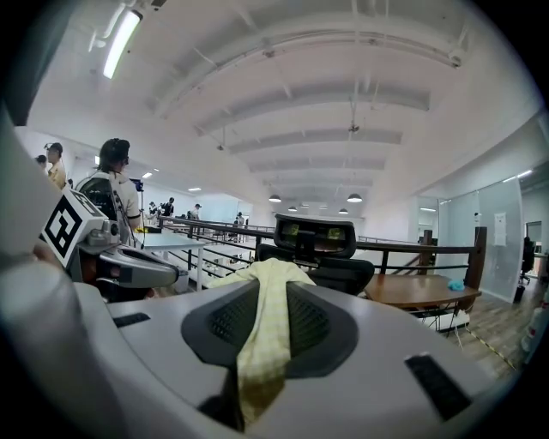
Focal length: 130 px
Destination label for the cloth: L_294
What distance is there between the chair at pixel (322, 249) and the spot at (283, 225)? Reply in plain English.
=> Approximately 0.19 meters.
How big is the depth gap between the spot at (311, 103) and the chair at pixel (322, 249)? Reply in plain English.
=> Approximately 1.65 meters.
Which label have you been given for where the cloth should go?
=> L_294
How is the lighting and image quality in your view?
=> The scene is brightly lit, but the picture is somewhat soft, with fisheye distortion and dark corners.
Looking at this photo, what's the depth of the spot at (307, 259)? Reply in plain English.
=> The spot at (307, 259) sits about 0.44 meters away.
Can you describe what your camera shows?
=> A wide fisheye view of a large white indoor space with a curved ceiling, showing a pale yellow checked cloth in front of me, a dark railing, a brown table and several people on the left.
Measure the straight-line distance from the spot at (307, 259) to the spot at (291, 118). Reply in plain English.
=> Around 3.44 meters, point to point.
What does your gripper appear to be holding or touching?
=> A pale yellow checked cloth
